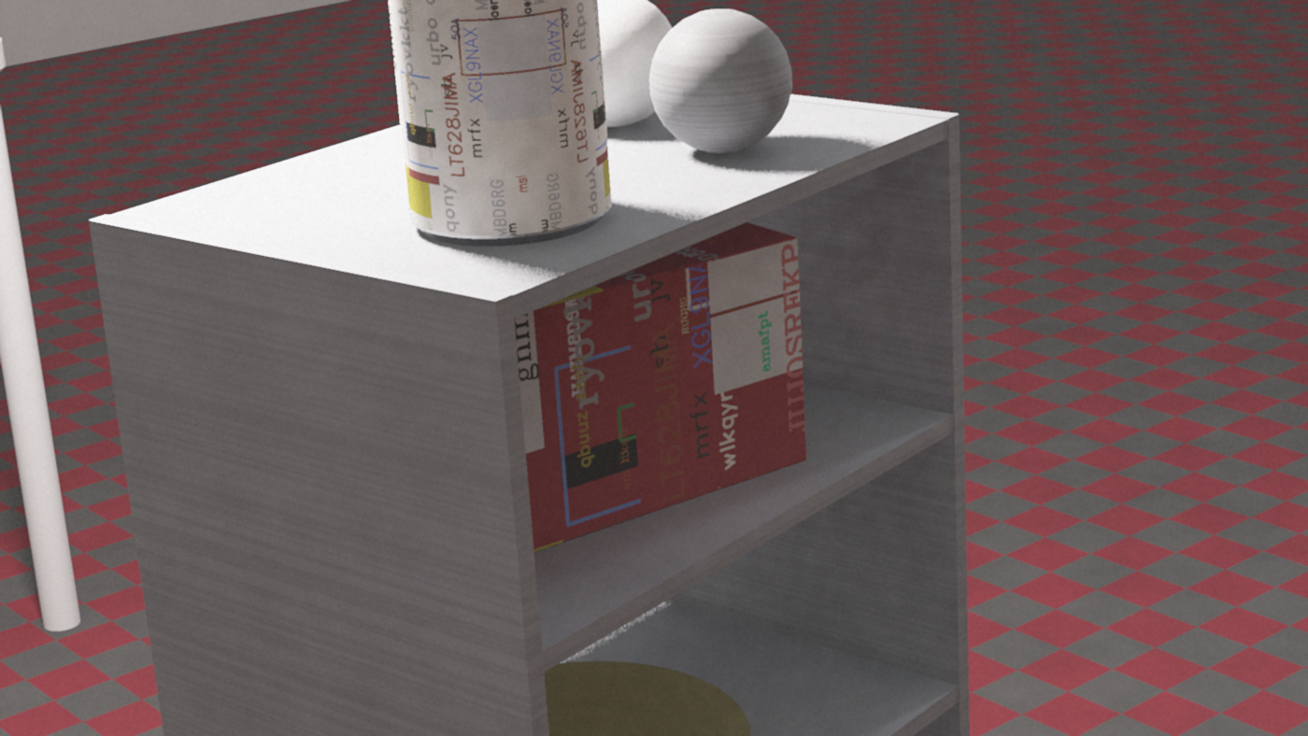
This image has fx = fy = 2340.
Between point [1282, 110] and point [599, 189], which is at greater depth?
Farther: point [1282, 110]
Depth estimate for point [303, 540], please.
The camera is 86.9 cm from point [303, 540].
how far away is point [1282, 110] from the ball at [720, 81]
Around 238.2 cm, point to point.
Which is farther from the spot the photo was taken from, point [954, 723] or the ball at [720, 81]?
Point [954, 723], I'd say.
How much is the distance from point [240, 180] to point [599, 189]?
It's about 17.8 cm.
From where the camera sits, does point [866, 69] lie nearer than point [240, 180]? Reply YES or NO.
NO
Is point [146, 414] less than 200 cm from the camera? Reply YES or NO.
YES
